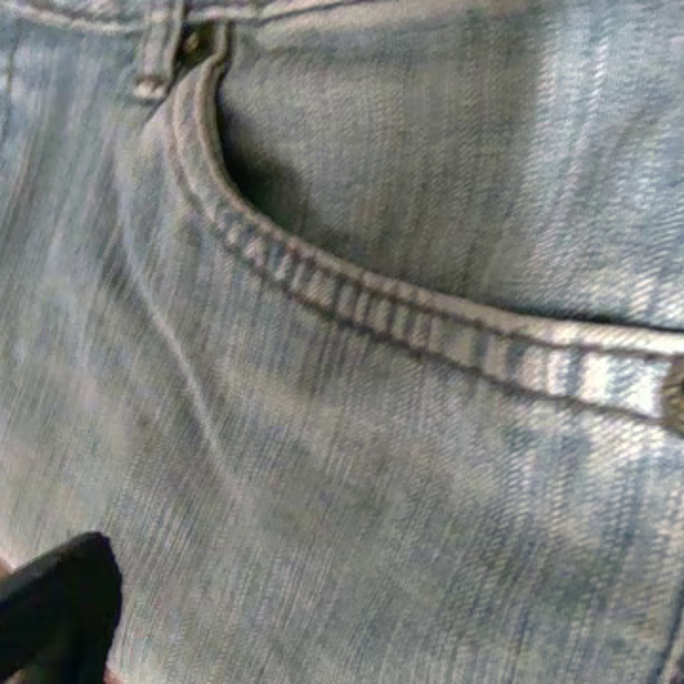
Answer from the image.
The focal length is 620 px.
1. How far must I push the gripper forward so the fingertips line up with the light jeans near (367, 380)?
Estimated 0.017 m.
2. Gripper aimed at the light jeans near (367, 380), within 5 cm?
Yes
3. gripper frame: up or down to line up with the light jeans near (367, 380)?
Go up.
